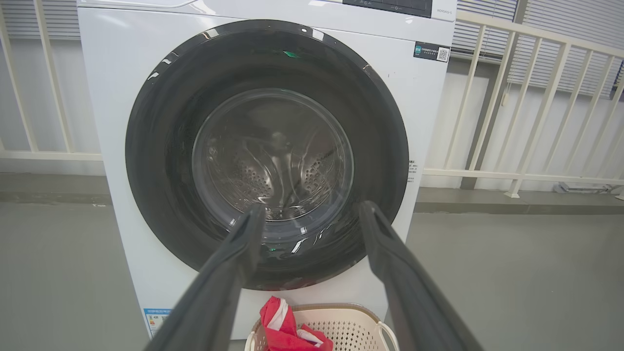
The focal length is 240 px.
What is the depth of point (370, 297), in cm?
59.8
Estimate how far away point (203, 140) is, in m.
0.432
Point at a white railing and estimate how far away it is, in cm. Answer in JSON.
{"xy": [486, 22], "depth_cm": 112.5}
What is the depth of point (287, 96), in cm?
40.8
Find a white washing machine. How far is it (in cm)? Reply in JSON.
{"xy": [265, 98], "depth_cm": 41.1}
